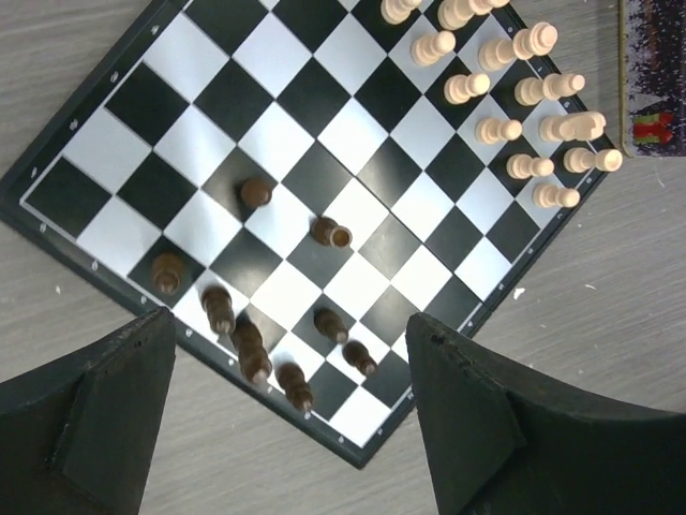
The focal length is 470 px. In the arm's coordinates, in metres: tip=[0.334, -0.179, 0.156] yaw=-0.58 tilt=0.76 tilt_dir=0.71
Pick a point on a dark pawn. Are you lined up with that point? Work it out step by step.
Dark pawn: at (292, 380)
Where the gripper would land if it went straight down: (239, 260)
Offset right in the image ≈ 0.027 m
Offset up in the image ≈ -0.069 m
Image right, in the arm's axes = (cos(yaw), sin(yaw)) = (cos(-0.58), sin(-0.58)) = (0.836, -0.548)
Image up, in the arm's axes = (-sin(yaw), cos(yaw)) = (0.548, 0.836)
Move = offset right * image right + offset up * image up = 0.027 * (0.836, -0.548) + (-0.069) * (0.548, 0.836) = (-0.015, -0.072) m
New position = tip + move = (0.334, -0.179) + (-0.015, -0.072) = (0.319, -0.251) m
Length of the move = sqrt((-0.015)^2 + (-0.072)^2) = 0.074 m
Lined up (within 0.02 m)? 0.074 >= 0.02, so no
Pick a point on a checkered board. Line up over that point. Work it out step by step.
Checkered board: at (276, 90)
Where the gripper would land if it went straight down: (239, 260)
Offset right in the image ≈ 0.021 m
Offset up in the image ≈ 0.094 m
Image right, in the arm's axes = (cos(yaw), sin(yaw)) = (cos(-0.58), sin(-0.58)) = (0.836, -0.548)
Image up, in the arm's axes = (-sin(yaw), cos(yaw)) = (0.548, 0.836)
Move = offset right * image right + offset up * image up = 0.021 * (0.836, -0.548) + 0.094 * (0.548, 0.836) = (0.069, 0.067) m
New position = tip + move = (0.334, -0.179) + (0.069, 0.067) = (0.403, -0.112) m
Length of the move = sqrt(0.069^2 + 0.067^2) = 0.096 m
Lined up already (within 0.02 m)? 0.096 >= 0.02, so no
